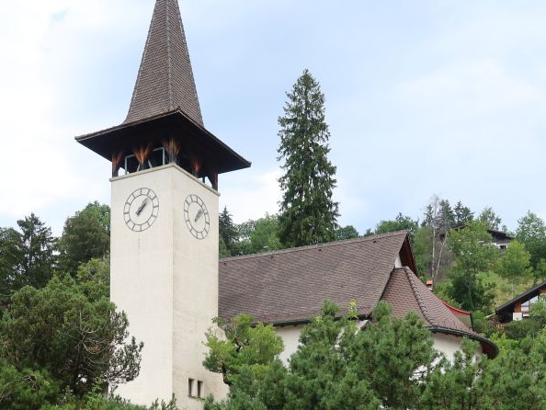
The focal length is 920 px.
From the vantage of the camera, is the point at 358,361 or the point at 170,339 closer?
the point at 358,361

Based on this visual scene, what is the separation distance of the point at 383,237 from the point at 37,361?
13253mm

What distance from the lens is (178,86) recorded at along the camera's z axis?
3105cm

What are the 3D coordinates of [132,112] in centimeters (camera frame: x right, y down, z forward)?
(-469, -309, 3066)

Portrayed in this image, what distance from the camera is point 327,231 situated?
5126cm

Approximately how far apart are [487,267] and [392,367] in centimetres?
6432

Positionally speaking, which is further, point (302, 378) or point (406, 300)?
point (406, 300)

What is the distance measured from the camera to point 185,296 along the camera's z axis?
2797 cm

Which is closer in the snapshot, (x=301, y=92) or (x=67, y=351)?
(x=67, y=351)

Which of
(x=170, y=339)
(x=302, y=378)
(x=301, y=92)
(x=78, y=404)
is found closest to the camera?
(x=302, y=378)

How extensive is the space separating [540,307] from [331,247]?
27783 millimetres

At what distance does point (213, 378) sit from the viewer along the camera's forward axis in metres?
28.6

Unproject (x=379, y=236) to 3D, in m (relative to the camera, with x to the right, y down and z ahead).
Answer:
(3.63, 1.09, 31.52)

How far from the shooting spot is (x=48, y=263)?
51930 millimetres

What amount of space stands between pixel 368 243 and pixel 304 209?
2023 centimetres

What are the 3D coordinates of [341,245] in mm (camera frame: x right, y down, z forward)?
(2391, 1431, 32173)

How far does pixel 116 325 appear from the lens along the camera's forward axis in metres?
22.5

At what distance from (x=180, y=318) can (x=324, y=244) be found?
23.3 ft

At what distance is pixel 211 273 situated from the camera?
1178 inches

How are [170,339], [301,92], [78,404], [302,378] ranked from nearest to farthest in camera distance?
[302,378] < [78,404] < [170,339] < [301,92]

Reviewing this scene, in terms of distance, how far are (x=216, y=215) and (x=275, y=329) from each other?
450 cm

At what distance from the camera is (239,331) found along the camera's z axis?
2649 cm

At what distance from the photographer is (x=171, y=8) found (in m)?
33.8
